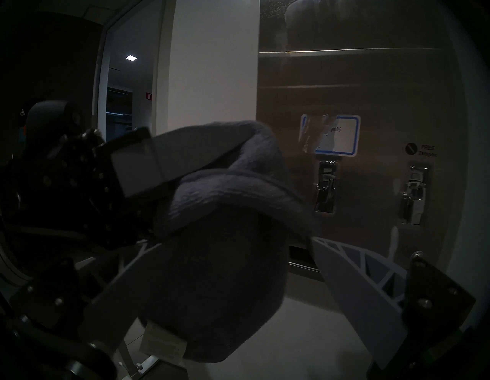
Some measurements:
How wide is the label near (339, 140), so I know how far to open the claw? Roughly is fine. 51 mm
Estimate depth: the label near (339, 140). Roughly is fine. 259 mm
